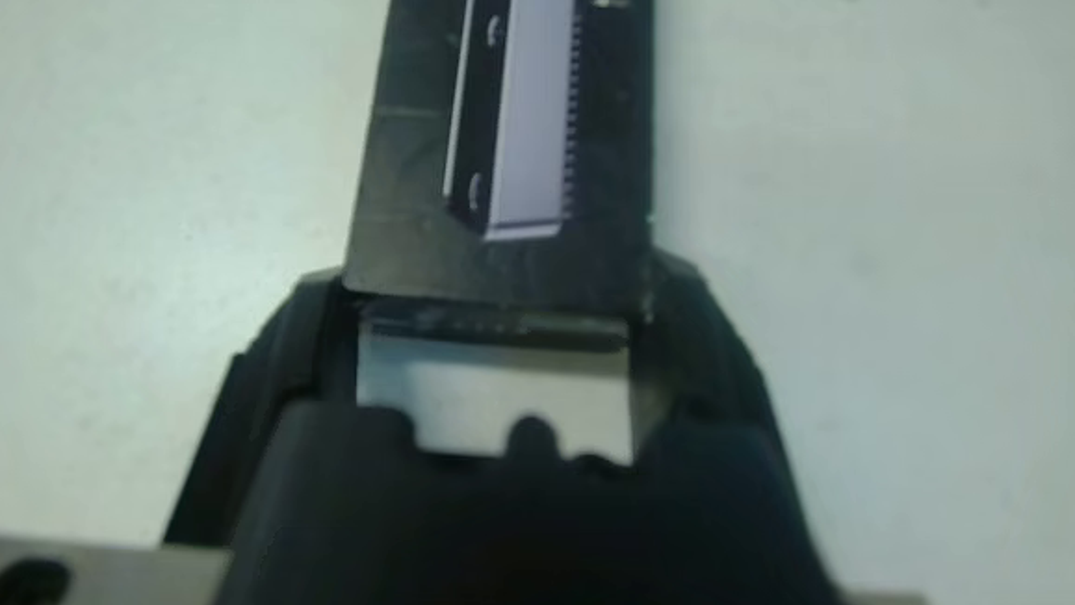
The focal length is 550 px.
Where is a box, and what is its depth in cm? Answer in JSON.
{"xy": [505, 186], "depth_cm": 10.1}
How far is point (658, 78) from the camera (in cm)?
13.5
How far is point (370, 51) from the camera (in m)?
0.143
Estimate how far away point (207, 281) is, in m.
0.125
